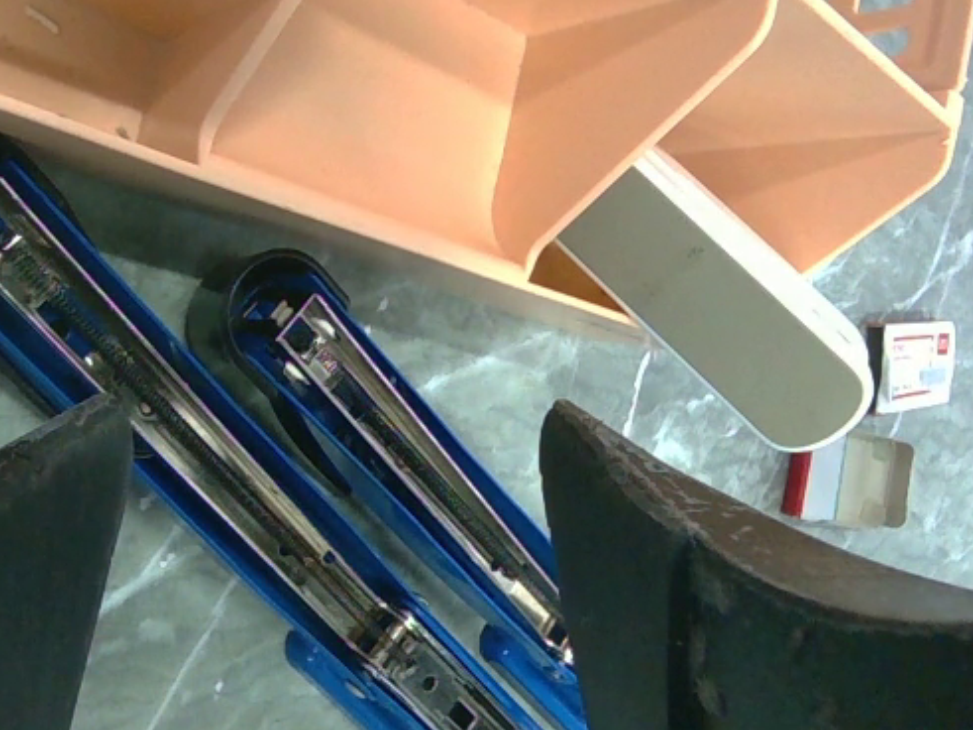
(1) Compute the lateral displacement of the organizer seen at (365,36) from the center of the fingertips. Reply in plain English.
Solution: Centering the tool tip on the organizer seen at (365,36) calls for a sideways translation of 0.005 m right.
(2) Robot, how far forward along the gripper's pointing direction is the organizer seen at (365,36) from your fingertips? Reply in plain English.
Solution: Along where the gripper points, the separation between its tips and the organizer seen at (365,36) is 0.076 m.
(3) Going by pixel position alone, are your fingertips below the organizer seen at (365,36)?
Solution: Yes.
